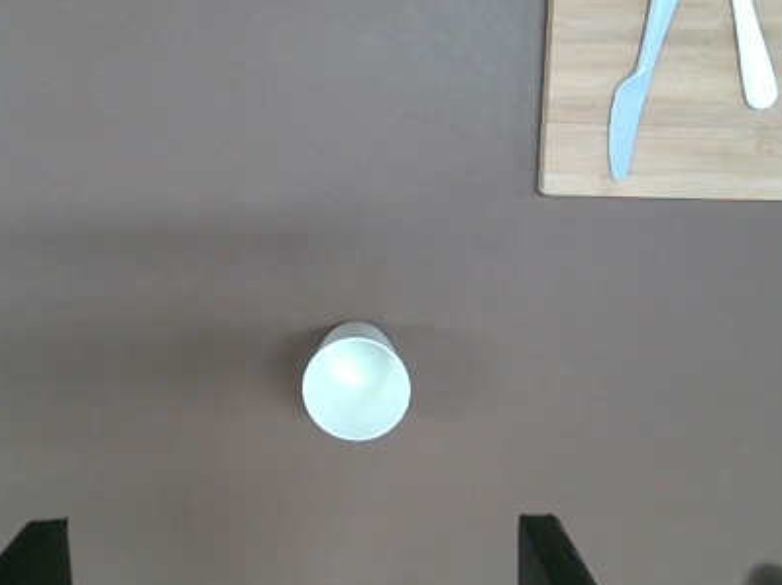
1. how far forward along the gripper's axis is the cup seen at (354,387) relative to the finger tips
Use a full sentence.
In the pointing direction, the distance still to close between the jaws and the cup seen at (354,387) is 36.4 centimeters.
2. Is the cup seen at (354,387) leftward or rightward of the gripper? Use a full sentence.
With respect to the fingers, the cup seen at (354,387) is located on the right.
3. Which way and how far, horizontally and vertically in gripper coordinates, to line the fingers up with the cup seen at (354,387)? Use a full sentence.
To line the gripper up with the cup seen at (354,387) in its own frame, it should move 2.1 centimeters right and 7.8 centimeters down.
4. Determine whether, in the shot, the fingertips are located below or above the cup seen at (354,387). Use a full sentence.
In the shot, the fingertips are below the cup seen at (354,387).
